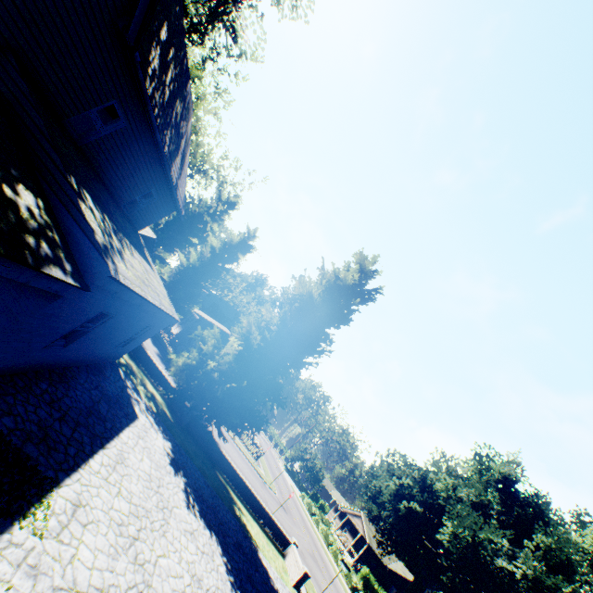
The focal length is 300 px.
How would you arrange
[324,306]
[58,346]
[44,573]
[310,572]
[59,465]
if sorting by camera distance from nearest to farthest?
[44,573]
[59,465]
[58,346]
[324,306]
[310,572]

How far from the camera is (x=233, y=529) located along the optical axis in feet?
43.9

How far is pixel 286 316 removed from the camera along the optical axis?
19.4 metres

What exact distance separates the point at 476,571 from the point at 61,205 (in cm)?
3957

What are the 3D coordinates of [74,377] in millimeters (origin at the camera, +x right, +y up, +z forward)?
(-7373, -2694, 9852)

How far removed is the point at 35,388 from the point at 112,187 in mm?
7729

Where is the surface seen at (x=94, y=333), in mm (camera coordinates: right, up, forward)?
(-5899, -1071, 8680)

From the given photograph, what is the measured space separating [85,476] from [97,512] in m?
0.91

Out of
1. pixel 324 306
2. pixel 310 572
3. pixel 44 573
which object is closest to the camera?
pixel 44 573

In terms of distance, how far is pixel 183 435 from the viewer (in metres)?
16.2

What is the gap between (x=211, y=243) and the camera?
3388cm

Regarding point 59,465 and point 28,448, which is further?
point 59,465

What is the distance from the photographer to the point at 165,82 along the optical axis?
1066cm

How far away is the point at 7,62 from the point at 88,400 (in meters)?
8.96

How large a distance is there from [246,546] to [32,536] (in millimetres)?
11306

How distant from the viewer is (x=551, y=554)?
87.5 feet

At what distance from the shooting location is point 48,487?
19.6 feet

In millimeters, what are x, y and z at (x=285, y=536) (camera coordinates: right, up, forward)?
(-649, -14591, 18062)

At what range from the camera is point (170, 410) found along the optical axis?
661 inches

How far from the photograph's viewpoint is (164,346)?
96.2 ft

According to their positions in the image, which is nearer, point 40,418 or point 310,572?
point 40,418

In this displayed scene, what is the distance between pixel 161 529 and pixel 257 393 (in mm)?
7956

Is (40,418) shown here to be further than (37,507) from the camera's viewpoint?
Yes
